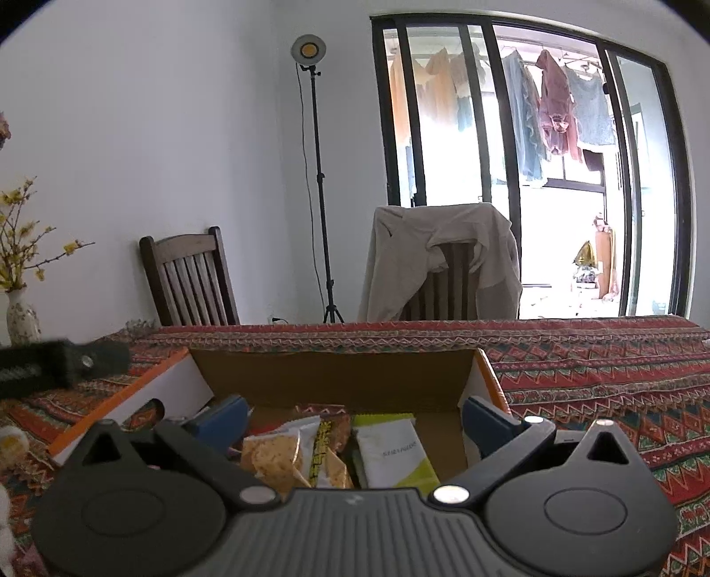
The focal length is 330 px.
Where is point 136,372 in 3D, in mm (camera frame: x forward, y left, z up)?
(463, 369, -86)

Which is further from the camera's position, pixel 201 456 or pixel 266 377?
pixel 266 377

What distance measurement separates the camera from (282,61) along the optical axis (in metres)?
1.533

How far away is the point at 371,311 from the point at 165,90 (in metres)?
1.076

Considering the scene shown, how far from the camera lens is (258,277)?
151.2cm

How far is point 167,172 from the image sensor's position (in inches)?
33.58

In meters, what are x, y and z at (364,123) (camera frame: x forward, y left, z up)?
(1.661, -0.053, 1.141)

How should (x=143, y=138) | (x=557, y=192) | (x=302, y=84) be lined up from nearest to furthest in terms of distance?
(x=143, y=138)
(x=302, y=84)
(x=557, y=192)

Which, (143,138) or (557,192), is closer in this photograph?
(143,138)

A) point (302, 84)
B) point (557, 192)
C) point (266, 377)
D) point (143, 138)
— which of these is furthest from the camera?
point (557, 192)

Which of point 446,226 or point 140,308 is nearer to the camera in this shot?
point 140,308

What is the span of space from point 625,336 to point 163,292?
108.0 cm

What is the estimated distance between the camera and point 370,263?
3.860 ft

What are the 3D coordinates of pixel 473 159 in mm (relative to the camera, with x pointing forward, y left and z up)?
(1740, -715, 982)

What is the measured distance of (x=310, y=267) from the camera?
6.207ft

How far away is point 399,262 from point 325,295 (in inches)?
33.28

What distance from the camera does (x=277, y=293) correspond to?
1.705m

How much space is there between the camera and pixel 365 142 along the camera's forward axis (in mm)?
1696

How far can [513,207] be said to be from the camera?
172.0 cm

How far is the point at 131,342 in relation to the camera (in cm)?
60.9

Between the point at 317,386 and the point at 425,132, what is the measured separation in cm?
188.3

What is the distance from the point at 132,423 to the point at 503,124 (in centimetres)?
212.9

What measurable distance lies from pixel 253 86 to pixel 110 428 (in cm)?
180.8
